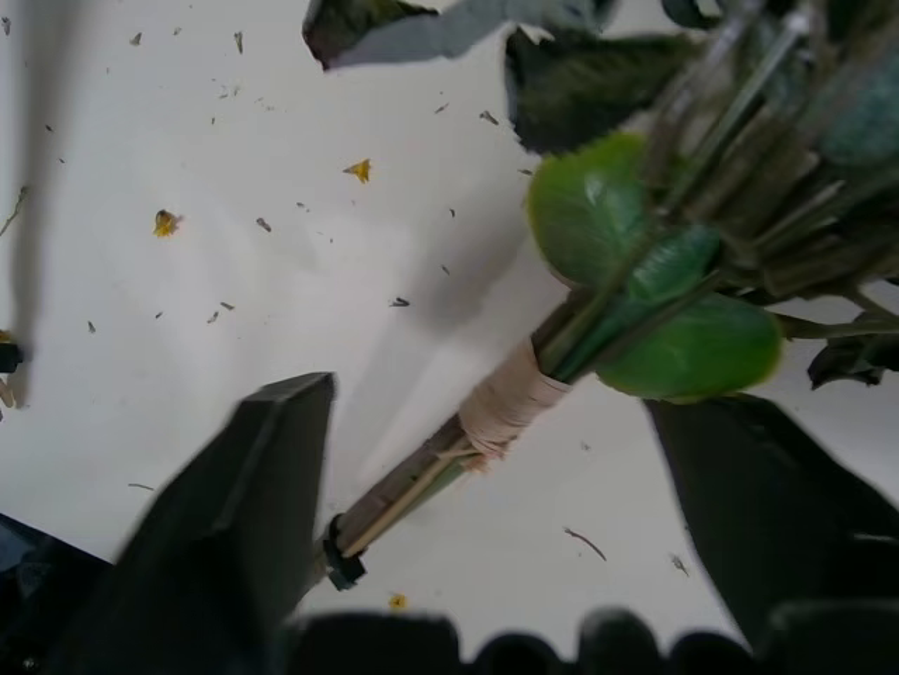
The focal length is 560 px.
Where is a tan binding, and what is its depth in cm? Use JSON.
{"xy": [509, 400], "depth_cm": 10.2}
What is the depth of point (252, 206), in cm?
13.3
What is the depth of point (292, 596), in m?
0.081
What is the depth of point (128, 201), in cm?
14.0
